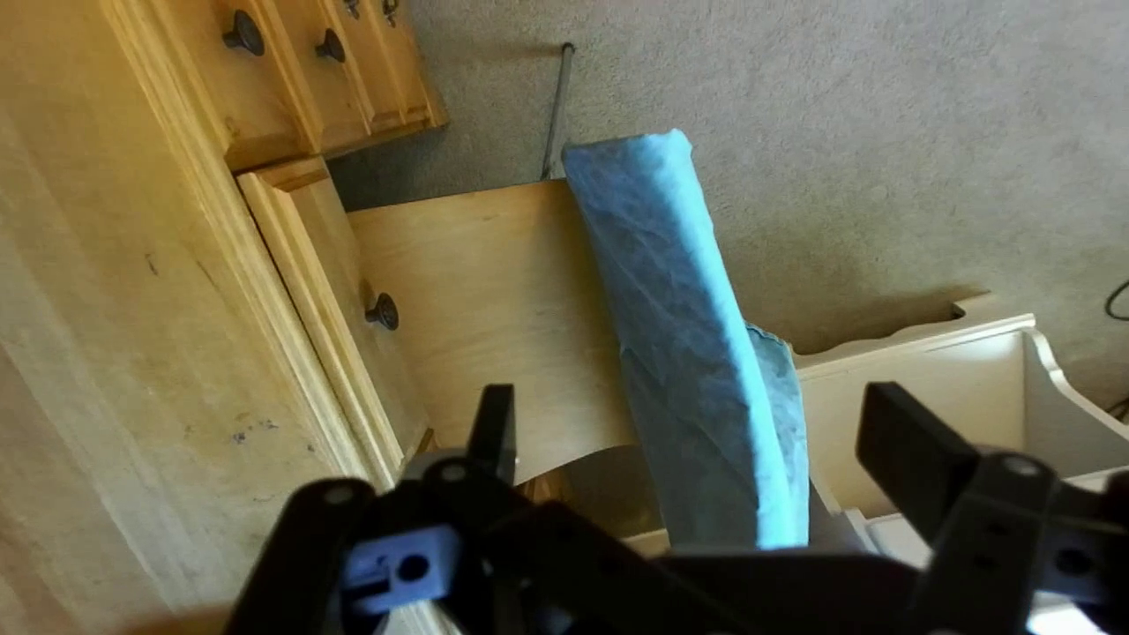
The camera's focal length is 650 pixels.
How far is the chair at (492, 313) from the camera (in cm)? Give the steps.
Physical size: about 37.6 cm
Edges: (457, 195), (540, 472)
Size in pixels = sqrt((540 - 457)^2 + (472 - 195)^2) = 289 px
Depth = focal length * physical size / size in pixels = 650 * 37.6 / 289 = 84.6 cm
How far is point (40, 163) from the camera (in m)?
0.39
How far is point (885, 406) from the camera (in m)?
0.15
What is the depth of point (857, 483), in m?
1.17
